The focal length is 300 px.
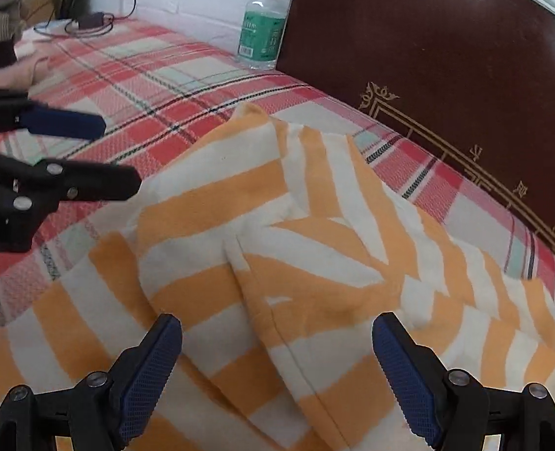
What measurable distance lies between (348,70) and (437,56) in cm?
12.3

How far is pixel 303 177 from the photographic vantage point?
22.6 centimetres

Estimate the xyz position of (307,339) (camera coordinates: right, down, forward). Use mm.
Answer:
(13, 50, 125)

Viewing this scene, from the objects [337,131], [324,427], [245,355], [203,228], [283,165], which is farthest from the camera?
[337,131]

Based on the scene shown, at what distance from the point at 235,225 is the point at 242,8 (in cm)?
45.9

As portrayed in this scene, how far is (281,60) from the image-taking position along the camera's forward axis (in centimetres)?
41.7

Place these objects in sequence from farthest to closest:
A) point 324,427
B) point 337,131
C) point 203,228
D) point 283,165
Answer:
point 337,131 → point 283,165 → point 203,228 → point 324,427

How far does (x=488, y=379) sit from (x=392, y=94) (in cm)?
32.9

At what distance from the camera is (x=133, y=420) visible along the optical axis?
6.2 centimetres

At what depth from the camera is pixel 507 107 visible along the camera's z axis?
0.248m

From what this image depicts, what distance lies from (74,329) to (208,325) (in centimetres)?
7.1

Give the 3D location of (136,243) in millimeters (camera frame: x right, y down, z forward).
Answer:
(-82, 10, 163)

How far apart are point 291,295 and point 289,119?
8.28 inches

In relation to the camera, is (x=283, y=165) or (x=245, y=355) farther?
(x=283, y=165)

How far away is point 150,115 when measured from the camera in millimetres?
259

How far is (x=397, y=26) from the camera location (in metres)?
0.286

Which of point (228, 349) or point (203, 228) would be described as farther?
point (203, 228)

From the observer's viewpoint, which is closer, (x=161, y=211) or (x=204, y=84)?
(x=161, y=211)

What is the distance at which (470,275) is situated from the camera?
19.4 centimetres

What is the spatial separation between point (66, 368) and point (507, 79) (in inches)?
17.35

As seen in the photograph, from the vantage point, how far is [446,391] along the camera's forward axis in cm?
6.5

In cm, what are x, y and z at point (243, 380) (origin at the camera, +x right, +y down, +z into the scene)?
(-1.5, 6.9, 12.2)

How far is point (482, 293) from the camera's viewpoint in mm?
185
